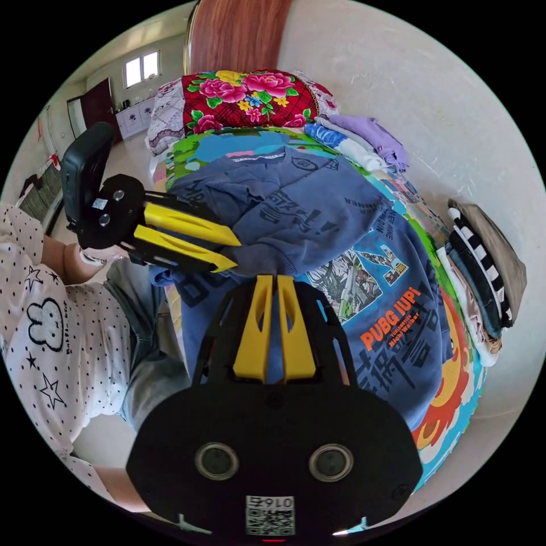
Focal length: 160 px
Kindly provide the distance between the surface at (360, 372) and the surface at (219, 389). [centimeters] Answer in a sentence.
That's roughly 23.0 cm.
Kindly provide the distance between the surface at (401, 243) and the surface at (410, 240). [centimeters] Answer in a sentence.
That's roughly 4.0 cm.
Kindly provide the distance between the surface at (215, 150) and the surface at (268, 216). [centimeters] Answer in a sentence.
That's roughly 41.8 cm.
